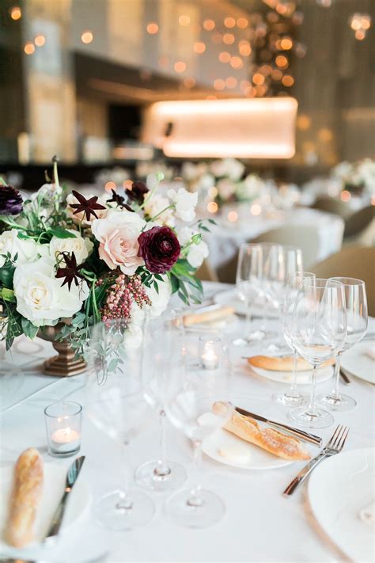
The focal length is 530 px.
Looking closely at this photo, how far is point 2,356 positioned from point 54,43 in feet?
19.0

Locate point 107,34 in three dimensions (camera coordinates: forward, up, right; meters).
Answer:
(6.51, 3.03, -0.99)

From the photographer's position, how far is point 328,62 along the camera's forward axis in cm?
833

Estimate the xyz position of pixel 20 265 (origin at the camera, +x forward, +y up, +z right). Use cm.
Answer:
(87, 3, -27)

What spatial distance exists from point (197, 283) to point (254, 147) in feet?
28.9

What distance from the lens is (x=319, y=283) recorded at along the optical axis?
0.99 meters

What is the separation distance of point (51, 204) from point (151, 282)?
0.98 feet

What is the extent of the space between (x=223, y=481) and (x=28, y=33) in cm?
614

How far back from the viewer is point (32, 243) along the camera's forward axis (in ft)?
2.99

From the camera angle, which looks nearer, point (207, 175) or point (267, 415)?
point (267, 415)

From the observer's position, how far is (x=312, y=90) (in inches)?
332

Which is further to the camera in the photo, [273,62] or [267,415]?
[273,62]

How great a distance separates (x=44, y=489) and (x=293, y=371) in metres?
0.60

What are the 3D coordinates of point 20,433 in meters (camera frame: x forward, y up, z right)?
(0.85, -0.24, -0.27)

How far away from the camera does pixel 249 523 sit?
0.65 metres

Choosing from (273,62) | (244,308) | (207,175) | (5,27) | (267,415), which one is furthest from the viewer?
(273,62)

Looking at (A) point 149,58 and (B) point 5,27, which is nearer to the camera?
(B) point 5,27

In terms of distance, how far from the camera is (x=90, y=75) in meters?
6.74

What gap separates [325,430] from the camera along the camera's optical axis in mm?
894

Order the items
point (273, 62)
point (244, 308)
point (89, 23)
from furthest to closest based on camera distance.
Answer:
point (273, 62) → point (89, 23) → point (244, 308)

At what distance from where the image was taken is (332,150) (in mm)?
8422

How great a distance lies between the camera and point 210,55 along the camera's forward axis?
8.46 meters

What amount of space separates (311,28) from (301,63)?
0.53 meters
